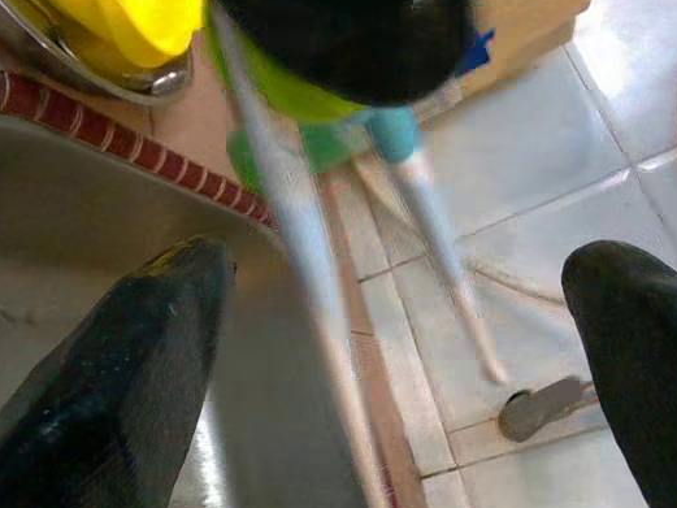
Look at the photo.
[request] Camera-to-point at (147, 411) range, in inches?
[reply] 2.6 inches
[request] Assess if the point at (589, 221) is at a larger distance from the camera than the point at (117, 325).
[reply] yes
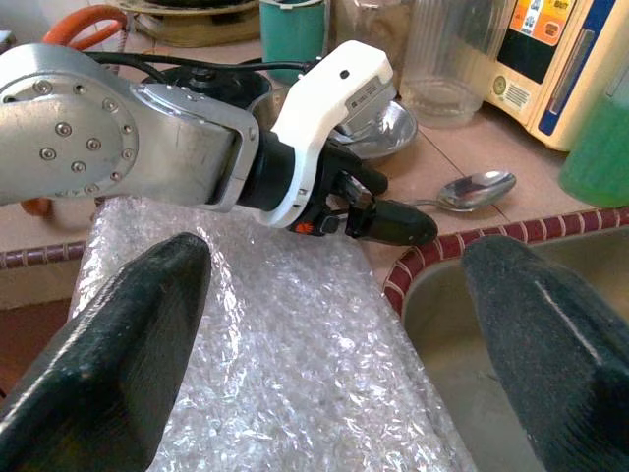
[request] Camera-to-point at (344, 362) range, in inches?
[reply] 7.8 inches
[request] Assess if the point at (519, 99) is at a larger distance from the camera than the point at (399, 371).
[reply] yes
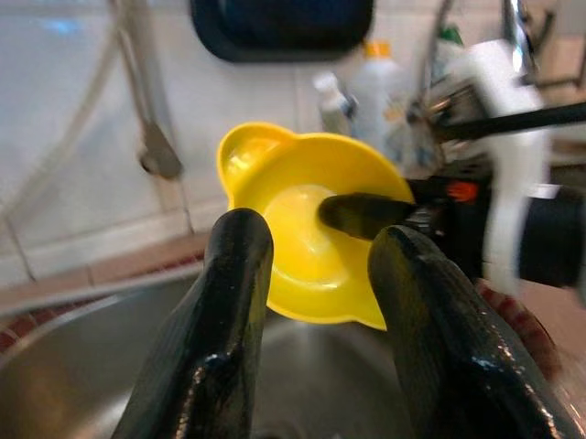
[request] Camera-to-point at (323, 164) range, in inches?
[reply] 9.1 inches
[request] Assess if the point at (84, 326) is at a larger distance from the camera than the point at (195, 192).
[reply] no
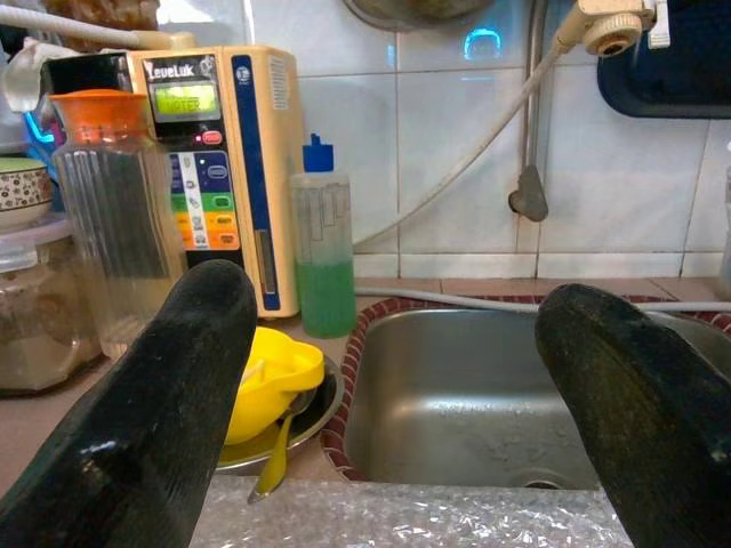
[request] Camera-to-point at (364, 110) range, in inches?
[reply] 23.5 inches
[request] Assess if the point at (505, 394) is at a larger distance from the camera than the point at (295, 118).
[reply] yes
